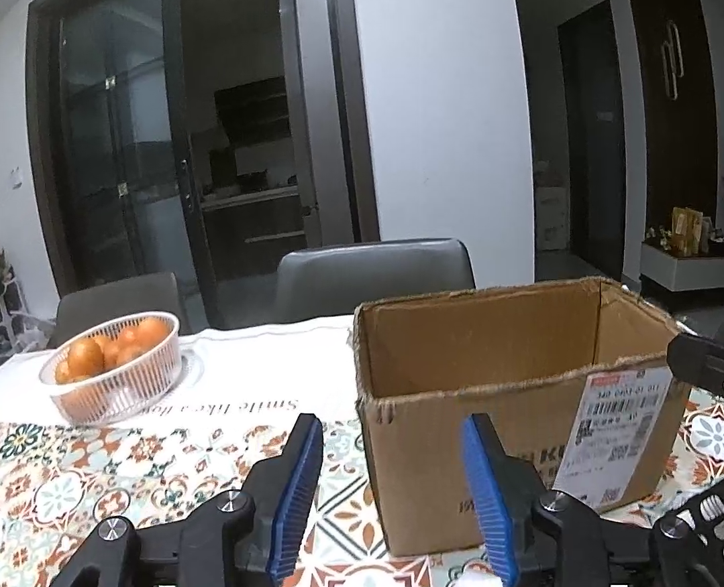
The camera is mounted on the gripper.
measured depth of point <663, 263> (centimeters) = 193
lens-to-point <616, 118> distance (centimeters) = 229
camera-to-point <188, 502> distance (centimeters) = 34
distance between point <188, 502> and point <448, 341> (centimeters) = 29
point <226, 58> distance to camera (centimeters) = 309
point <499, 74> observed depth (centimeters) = 127
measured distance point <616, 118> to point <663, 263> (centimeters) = 111
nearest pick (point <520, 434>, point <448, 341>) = point <520, 434>
